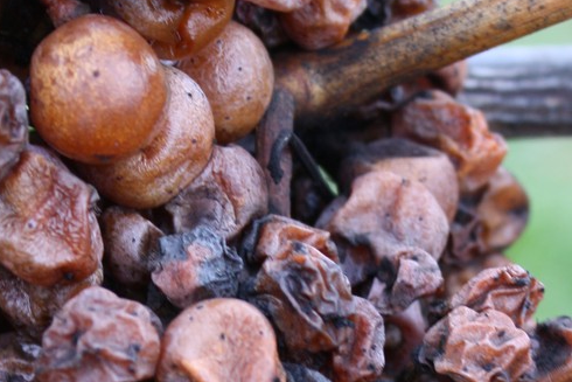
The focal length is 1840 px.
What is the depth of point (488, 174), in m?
0.21
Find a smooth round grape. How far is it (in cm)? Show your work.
Pixel: (96, 90)
Opposite edges: (85, 15), (107, 161)
Apparent size = sqrt((107 - 85)^2 + (161 - 15)^2) = 148 px
Physical size: about 1.4 cm
Distance from the camera = focal length * physical size / apparent size = 1840 * 1.4 / 148 = 17.4 cm
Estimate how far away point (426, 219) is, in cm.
19.3
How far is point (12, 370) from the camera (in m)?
0.18
